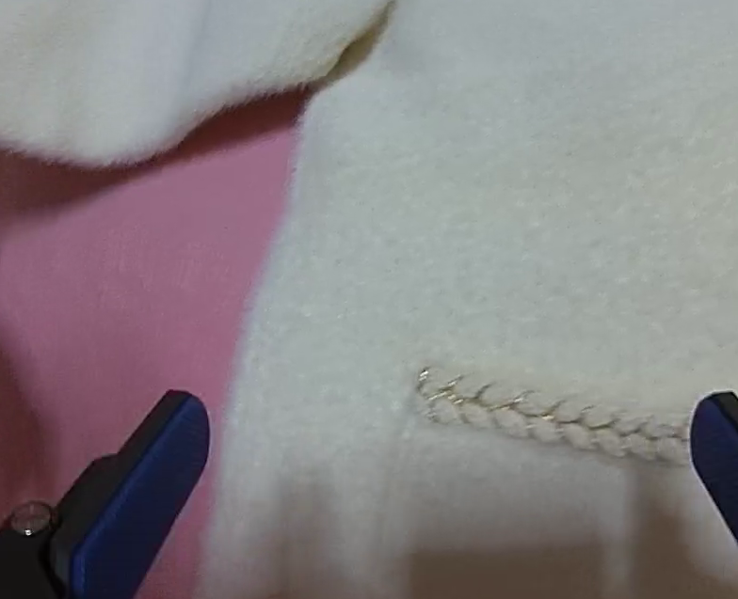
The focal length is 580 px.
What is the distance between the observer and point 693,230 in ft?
0.501

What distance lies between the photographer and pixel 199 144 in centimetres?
26.1

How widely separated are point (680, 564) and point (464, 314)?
0.335 feet

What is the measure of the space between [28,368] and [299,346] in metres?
0.191

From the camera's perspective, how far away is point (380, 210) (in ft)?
0.662

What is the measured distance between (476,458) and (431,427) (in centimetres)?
1.7

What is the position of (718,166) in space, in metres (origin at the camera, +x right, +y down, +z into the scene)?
(0.108, -0.039, 0.152)

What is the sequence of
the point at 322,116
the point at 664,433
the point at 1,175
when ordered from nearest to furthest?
1. the point at 664,433
2. the point at 322,116
3. the point at 1,175

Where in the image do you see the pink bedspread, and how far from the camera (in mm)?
[90, 276], 275 mm

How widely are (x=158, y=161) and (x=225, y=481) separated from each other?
0.160 m

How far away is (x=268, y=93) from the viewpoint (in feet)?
0.790

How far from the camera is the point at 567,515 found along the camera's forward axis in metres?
0.152

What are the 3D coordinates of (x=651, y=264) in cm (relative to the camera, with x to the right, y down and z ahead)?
(8.3, -0.9, 15.7)

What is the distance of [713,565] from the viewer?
0.427ft

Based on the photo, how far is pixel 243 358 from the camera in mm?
212

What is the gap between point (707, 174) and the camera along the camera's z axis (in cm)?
15.3

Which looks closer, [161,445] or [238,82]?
[161,445]

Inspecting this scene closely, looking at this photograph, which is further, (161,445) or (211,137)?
(211,137)
